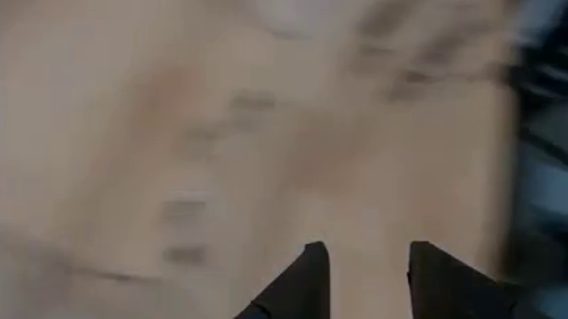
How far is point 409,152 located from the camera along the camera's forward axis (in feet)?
1.394

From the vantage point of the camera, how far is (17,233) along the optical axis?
28.7 cm

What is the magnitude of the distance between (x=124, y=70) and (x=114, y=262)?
0.488ft

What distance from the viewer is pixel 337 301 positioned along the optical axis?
0.337 m

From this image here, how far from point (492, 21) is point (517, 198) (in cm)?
25.0

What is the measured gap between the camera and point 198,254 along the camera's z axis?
1.045 feet

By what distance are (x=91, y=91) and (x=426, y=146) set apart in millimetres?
298

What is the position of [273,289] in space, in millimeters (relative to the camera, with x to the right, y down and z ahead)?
(-2, 23, 80)

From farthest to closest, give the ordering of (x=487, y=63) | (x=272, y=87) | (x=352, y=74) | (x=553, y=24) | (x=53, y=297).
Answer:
1. (x=553, y=24)
2. (x=487, y=63)
3. (x=352, y=74)
4. (x=272, y=87)
5. (x=53, y=297)

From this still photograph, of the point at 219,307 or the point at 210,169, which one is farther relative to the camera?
the point at 210,169

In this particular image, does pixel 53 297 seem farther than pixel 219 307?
No

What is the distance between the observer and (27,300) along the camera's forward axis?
274 millimetres

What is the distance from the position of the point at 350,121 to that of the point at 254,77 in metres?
0.095

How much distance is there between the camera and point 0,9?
1.138 feet

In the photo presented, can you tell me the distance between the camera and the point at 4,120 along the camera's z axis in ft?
1.031

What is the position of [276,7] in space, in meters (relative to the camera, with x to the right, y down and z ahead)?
(-0.006, -0.145, 0.442)

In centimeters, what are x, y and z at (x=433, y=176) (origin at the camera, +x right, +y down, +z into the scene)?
(14.4, 1.6, 42.3)

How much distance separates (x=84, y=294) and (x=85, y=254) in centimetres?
2.6

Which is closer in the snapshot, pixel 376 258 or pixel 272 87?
pixel 376 258

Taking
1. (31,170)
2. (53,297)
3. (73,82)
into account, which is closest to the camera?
(53,297)

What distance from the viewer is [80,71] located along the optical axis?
34.7 cm

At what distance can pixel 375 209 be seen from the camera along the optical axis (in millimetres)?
384

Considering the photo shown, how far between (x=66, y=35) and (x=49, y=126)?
77 mm
